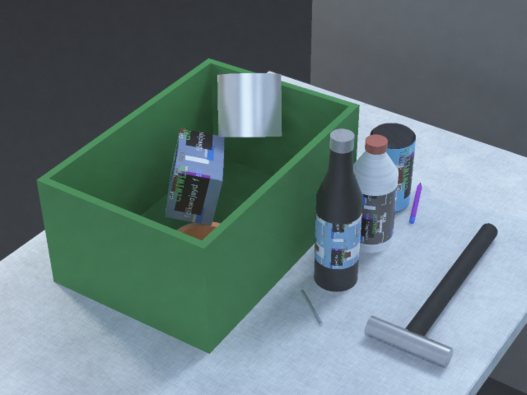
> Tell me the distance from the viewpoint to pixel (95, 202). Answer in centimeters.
125 centimetres.
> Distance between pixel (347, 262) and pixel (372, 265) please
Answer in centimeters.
8 centimetres.
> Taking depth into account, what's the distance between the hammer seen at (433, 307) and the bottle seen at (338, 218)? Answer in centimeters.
17 centimetres.
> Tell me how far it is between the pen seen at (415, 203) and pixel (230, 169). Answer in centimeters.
29 centimetres.
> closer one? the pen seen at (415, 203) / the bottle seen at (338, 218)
The bottle.
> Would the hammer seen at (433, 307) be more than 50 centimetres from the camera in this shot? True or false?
True.
